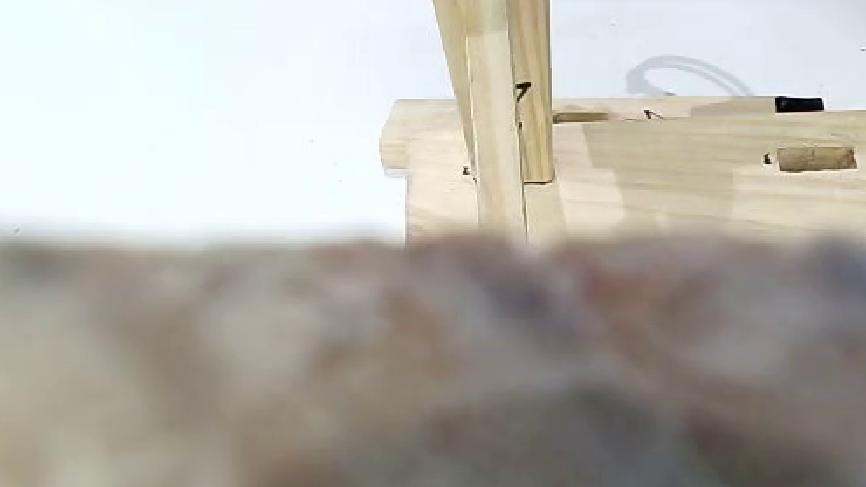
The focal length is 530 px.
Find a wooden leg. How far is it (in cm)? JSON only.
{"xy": [496, 166], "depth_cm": 16.7}
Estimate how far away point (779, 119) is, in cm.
23.0
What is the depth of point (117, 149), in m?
0.288
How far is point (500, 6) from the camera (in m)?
0.142
